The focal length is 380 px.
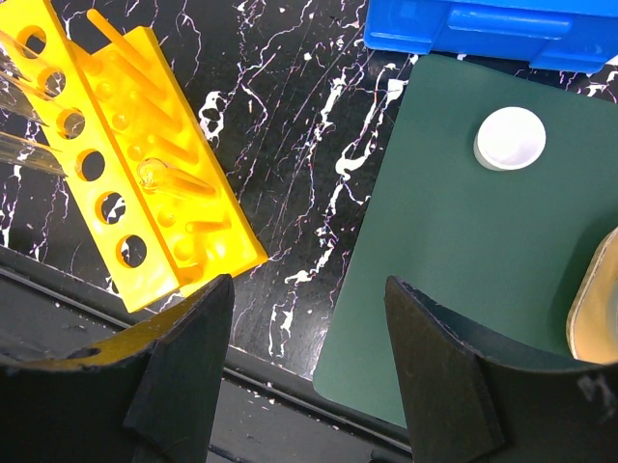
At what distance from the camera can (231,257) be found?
31.3 centimetres

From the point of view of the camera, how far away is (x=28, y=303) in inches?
13.52

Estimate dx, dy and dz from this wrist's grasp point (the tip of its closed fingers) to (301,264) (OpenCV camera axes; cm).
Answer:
(-0.8, 0.5, 17.0)

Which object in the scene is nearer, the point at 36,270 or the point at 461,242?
the point at 461,242

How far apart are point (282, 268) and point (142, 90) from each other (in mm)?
192

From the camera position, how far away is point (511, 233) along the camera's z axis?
0.300 m

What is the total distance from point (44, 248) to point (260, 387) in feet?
0.770

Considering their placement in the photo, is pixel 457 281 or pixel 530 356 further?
pixel 457 281

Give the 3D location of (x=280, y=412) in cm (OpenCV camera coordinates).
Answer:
(-2.7, 14.8, 31.6)

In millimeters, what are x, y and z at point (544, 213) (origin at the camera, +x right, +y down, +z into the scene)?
(184, -18, 298)

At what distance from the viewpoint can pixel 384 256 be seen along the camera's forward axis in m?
0.311

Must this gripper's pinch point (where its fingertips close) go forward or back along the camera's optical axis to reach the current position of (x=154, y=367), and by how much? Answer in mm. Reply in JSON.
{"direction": "back", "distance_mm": 73}

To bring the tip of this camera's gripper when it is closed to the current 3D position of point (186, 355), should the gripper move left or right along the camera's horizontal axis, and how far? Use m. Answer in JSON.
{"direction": "left", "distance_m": 0.030}

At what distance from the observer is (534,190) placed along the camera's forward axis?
30.0cm

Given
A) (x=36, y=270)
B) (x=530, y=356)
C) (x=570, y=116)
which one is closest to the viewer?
(x=530, y=356)

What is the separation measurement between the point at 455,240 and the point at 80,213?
33.0 centimetres

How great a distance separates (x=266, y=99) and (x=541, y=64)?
0.734 ft

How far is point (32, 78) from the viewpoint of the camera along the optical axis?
9.56 inches

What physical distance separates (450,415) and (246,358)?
0.265 m

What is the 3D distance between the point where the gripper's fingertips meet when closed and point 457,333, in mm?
70

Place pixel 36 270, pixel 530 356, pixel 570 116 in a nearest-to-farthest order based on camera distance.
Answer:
pixel 530 356
pixel 570 116
pixel 36 270

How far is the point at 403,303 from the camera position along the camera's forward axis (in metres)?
0.124

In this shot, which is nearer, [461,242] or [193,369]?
[193,369]

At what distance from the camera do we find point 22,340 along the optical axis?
0.341 metres

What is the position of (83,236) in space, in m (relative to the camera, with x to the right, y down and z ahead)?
(-0.208, 0.001, 0.341)

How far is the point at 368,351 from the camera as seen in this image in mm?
310

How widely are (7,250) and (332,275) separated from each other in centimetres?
30.5
